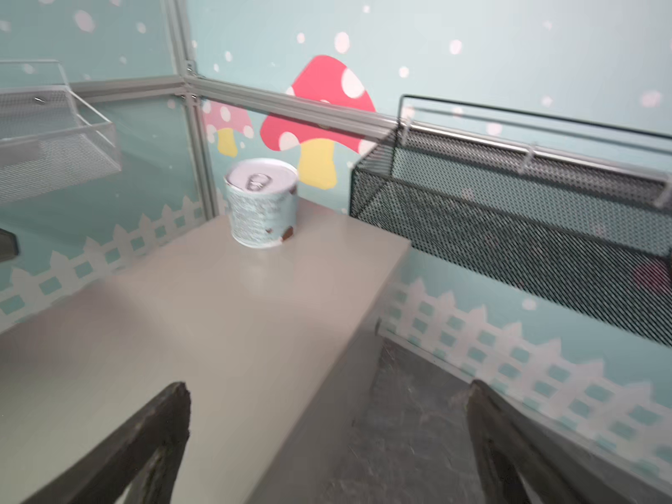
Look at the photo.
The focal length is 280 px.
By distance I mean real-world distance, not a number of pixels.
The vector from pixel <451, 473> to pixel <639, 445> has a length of thirty-four centimetres.
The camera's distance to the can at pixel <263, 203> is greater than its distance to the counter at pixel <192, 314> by four centimetres.
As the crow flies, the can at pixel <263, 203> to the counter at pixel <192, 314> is eleven centimetres.
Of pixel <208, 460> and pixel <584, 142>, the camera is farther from pixel <584, 142>.
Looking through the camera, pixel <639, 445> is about fifty-one centimetres away.
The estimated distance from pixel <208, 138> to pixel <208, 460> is seventy-five centimetres.
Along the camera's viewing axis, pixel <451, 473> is forty-seven centimetres out.
